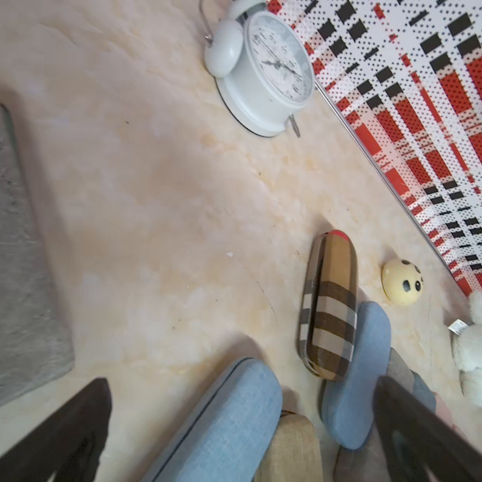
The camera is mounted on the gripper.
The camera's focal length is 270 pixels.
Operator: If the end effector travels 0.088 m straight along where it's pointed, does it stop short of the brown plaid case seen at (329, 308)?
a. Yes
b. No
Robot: a. Yes
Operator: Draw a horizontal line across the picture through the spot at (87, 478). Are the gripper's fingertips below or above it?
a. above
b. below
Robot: a. above
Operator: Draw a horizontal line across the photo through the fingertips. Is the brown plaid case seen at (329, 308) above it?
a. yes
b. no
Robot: a. yes
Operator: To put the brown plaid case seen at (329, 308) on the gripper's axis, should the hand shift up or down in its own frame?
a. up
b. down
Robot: b. down
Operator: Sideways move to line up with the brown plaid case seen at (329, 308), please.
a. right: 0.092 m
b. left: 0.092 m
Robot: a. right: 0.092 m
